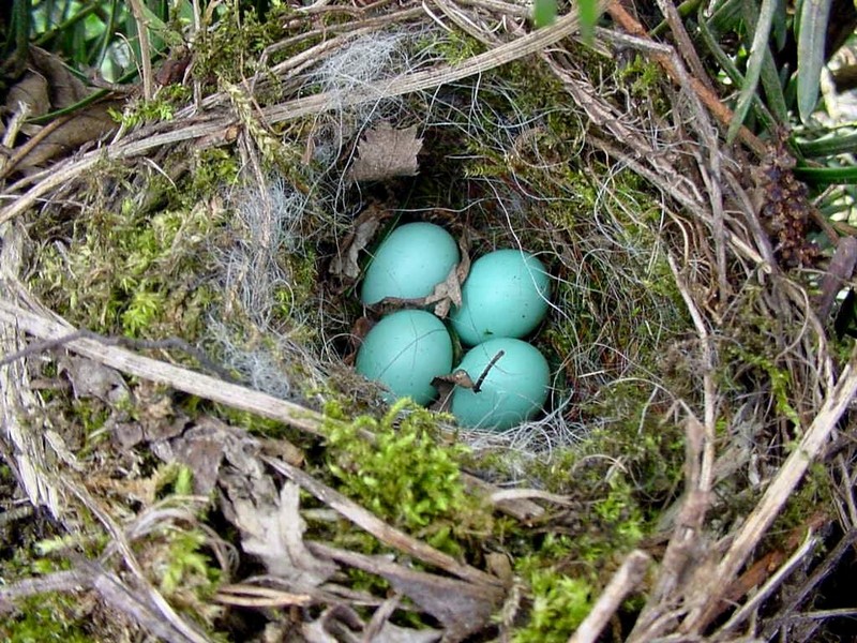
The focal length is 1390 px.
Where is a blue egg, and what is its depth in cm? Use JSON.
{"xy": [501, 385], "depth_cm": 24.5}
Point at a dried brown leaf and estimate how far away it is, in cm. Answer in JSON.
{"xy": [71, 135], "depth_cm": 23.9}
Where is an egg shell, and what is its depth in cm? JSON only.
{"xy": [409, 263], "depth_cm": 25.8}
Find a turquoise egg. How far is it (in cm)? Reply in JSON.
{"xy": [501, 297], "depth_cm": 25.4}
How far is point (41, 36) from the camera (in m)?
0.246
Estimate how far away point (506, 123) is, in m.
0.250
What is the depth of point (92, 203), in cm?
22.9
